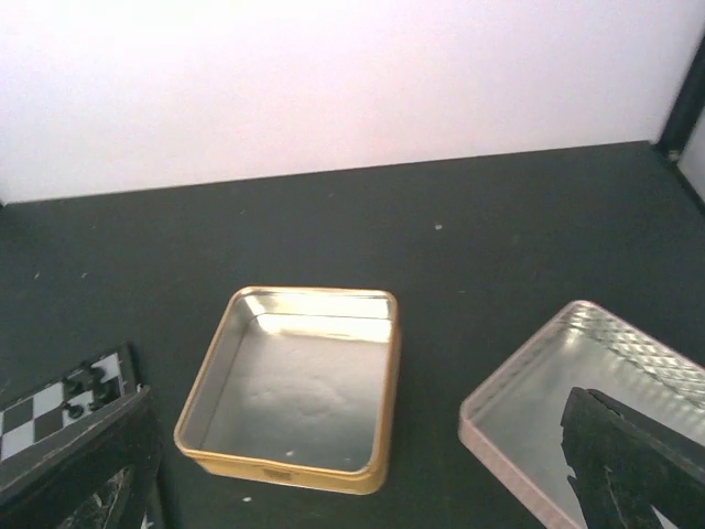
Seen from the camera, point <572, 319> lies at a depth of 41.1 cm.
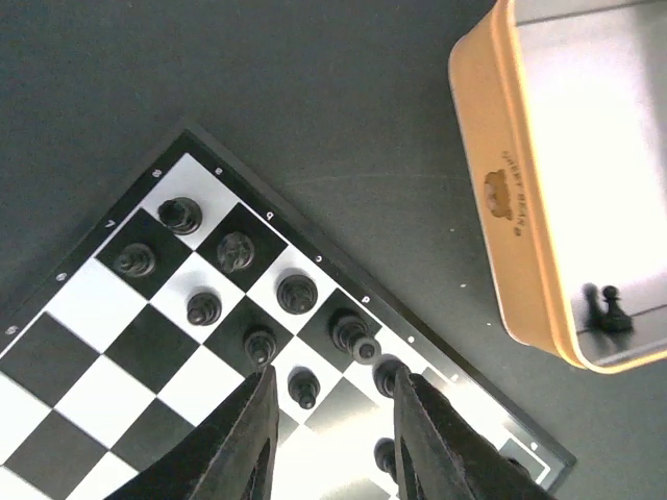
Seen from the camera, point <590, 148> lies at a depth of 23.9 cm.
